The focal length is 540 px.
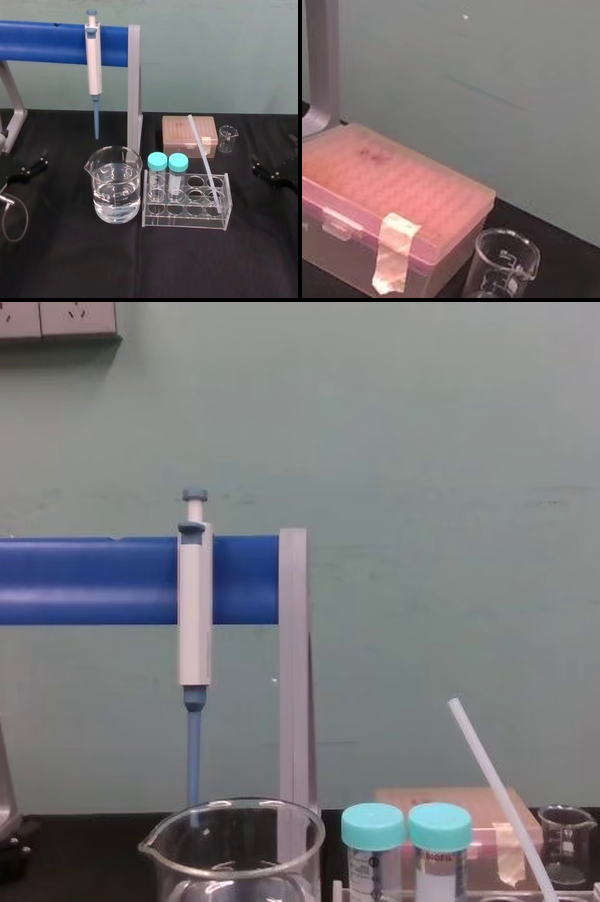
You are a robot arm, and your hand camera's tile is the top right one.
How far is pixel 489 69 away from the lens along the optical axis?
0.718 metres

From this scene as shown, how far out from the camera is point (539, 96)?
2.282 feet

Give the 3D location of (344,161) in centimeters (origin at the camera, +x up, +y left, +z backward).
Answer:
(-0.8, 6.4, -34.3)

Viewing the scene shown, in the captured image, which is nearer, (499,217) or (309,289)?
(309,289)

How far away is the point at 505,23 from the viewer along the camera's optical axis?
68.6cm

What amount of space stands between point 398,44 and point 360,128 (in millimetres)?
407

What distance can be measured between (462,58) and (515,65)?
77 millimetres

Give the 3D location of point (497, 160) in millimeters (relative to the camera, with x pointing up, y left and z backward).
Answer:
(-16, -67, -756)

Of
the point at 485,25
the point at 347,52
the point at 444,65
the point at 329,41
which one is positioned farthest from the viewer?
the point at 347,52

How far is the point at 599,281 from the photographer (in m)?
0.382

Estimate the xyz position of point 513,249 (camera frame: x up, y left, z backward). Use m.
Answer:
(-0.062, -0.039, -0.327)

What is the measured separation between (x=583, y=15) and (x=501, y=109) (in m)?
0.168

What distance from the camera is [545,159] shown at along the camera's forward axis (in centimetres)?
72.0

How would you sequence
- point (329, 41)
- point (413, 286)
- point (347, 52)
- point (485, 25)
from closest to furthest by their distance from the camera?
1. point (413, 286)
2. point (329, 41)
3. point (485, 25)
4. point (347, 52)

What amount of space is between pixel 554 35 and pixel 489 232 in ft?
1.331

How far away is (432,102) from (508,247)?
469 mm

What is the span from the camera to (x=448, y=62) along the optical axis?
0.742 m

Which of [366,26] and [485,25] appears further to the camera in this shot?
[366,26]

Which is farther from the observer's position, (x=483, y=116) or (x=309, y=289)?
(x=483, y=116)

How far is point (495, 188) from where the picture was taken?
0.772m

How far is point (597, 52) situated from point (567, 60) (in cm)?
4.2

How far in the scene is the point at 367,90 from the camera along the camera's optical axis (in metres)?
0.818

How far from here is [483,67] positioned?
0.720 metres
